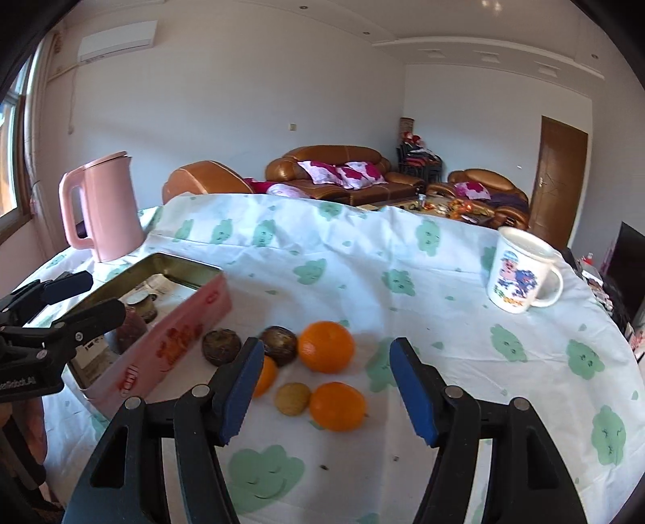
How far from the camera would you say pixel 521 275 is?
0.239 m

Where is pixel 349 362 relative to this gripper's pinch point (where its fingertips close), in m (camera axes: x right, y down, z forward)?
(0.018, 0.034, 0.066)

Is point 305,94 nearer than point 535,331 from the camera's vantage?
No

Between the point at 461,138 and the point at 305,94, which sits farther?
the point at 461,138

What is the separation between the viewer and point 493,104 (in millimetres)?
2518

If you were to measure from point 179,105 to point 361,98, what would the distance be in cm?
263.3

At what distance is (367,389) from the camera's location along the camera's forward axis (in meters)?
0.184

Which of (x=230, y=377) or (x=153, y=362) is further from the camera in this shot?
(x=153, y=362)

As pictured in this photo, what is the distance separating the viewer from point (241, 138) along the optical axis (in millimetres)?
2230

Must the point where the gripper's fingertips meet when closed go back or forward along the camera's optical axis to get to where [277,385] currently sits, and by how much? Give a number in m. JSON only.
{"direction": "forward", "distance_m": 0.059}

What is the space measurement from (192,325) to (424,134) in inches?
186.01

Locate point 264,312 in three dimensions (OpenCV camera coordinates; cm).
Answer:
(-6.7, 3.9, 26.6)

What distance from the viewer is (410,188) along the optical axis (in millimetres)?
3017

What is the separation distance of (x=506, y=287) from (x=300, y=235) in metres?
0.333

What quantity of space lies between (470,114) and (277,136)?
3.154 meters

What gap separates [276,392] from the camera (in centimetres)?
16.5

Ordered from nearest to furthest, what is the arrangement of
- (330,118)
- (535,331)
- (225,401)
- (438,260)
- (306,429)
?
(225,401) < (306,429) < (535,331) < (438,260) < (330,118)

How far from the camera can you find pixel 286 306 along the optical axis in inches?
10.92

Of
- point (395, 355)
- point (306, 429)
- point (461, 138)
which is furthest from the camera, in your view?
point (461, 138)

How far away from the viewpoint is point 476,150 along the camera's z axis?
3.095m

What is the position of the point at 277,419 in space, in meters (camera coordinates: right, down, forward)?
(-0.036, 0.105, 0.160)

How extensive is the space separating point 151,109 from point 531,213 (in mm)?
4986

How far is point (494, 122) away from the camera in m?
2.662

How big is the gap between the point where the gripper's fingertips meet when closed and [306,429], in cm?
7.9

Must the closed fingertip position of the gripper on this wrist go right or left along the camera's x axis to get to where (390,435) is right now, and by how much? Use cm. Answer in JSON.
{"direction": "right", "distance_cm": 4.6}

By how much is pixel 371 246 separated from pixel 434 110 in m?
4.505

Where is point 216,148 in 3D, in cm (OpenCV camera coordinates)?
(-111.0, -131.4, 210.2)
